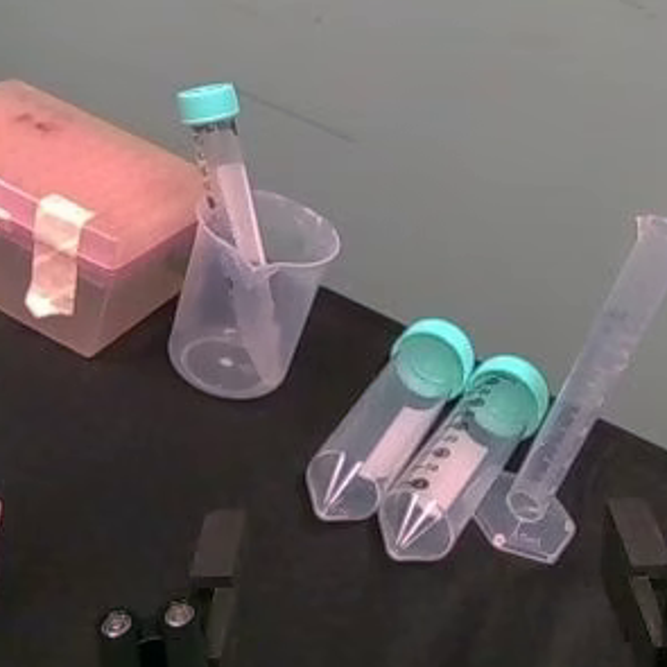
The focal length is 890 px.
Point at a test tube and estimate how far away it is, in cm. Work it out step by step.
Pixel: (390, 421)
Edge pixels: (357, 399), (420, 444)
Span in the image = √((420 - 357)² + (444 - 399)²) = 77 px
True span ≈ 3.1 cm
Depth = focal length · true span / span in the image = 890 · 3.1 / 77 = 35.8 cm
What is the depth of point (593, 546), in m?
0.340
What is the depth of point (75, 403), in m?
0.322
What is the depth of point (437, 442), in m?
0.343
